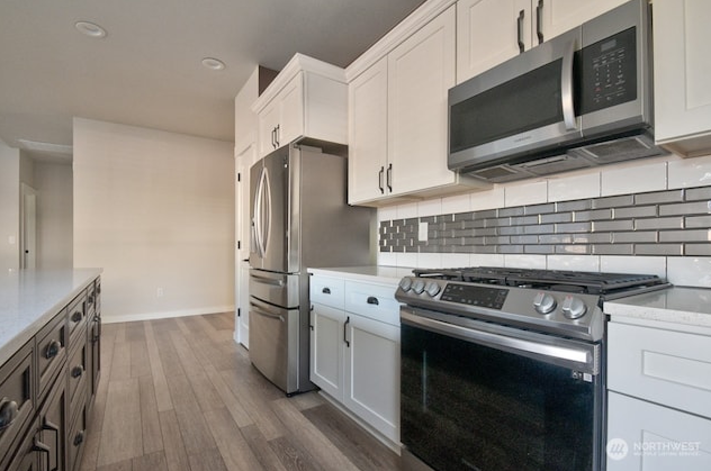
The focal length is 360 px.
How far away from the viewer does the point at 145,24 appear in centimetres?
264

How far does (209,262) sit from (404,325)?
4.54 m

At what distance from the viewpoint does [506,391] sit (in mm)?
1097

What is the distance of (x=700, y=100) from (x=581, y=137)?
0.30 m

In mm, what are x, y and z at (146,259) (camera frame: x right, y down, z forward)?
(-2875, 325, 4954)

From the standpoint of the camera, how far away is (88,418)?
6.02 feet

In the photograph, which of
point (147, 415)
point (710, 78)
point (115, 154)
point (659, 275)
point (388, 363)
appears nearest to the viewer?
point (710, 78)

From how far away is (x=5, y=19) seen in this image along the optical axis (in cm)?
258

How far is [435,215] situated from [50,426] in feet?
6.30

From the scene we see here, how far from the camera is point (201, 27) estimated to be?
2.68m

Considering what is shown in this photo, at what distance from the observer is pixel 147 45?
2.91m

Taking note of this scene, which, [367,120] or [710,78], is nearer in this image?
[710,78]

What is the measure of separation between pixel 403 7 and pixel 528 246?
186 centimetres

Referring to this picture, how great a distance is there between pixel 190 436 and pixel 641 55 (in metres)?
2.55

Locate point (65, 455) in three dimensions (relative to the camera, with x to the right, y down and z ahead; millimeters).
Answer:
(-994, 757, 1233)

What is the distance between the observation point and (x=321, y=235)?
8.04 feet

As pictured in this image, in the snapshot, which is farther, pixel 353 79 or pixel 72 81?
pixel 72 81

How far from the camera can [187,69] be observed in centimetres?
331

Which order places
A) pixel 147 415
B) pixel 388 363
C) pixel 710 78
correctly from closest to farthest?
pixel 710 78
pixel 388 363
pixel 147 415

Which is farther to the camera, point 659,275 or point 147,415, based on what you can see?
point 147,415

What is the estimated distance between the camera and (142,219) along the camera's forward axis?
4941 mm

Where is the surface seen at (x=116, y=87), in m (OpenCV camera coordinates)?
(-2.44, -1.51, 3.67)

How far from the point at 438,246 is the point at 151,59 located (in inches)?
116
